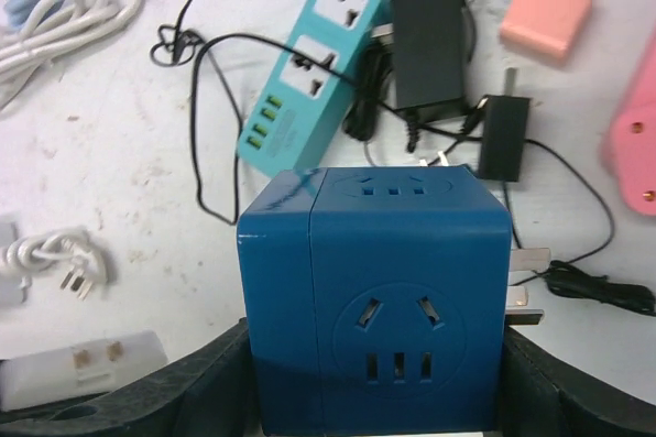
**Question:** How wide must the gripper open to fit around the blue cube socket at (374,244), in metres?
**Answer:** For the blue cube socket at (374,244), the width is 0.057 metres.

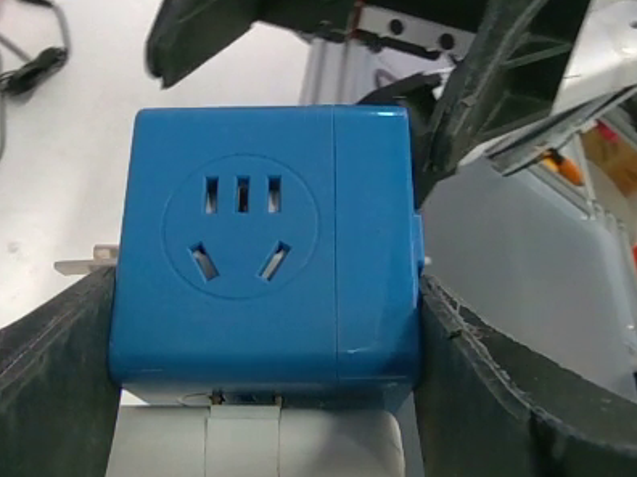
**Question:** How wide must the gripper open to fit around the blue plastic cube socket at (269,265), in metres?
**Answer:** For the blue plastic cube socket at (269,265), the width is 0.058 metres.

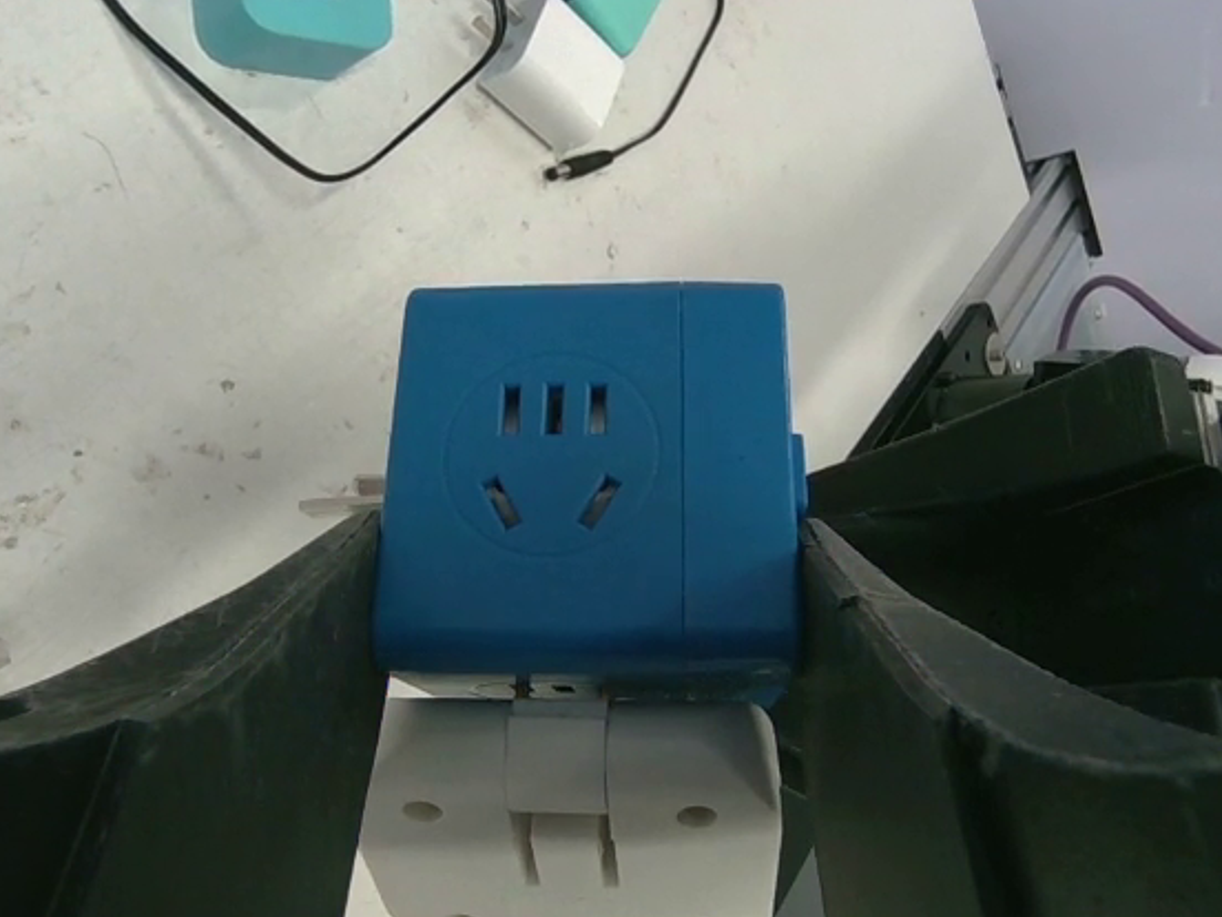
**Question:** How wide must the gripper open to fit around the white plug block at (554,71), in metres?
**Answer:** For the white plug block at (554,71), the width is 0.047 metres.

